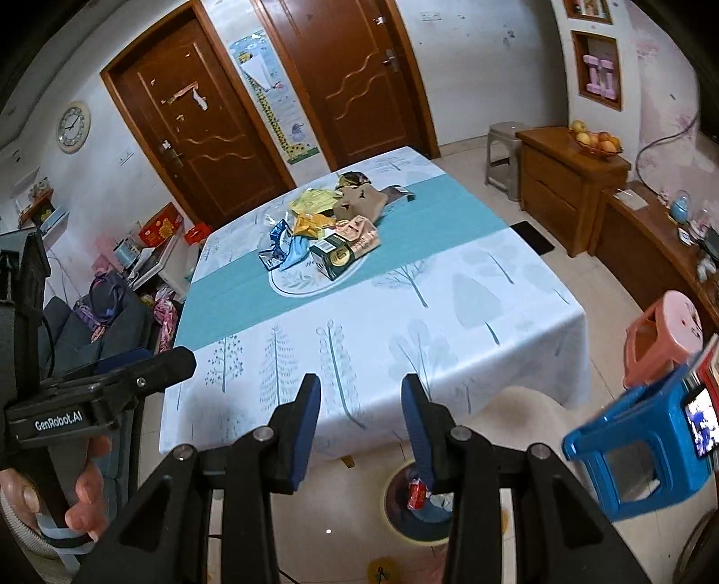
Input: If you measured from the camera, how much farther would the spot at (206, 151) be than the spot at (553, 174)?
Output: Just about 774 mm.
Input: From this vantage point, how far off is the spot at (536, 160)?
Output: I'd say 981 mm.
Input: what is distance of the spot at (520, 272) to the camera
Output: It's about 318 mm away.
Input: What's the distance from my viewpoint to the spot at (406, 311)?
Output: Looks like 342 mm.
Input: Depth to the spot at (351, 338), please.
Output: That's 346 mm.
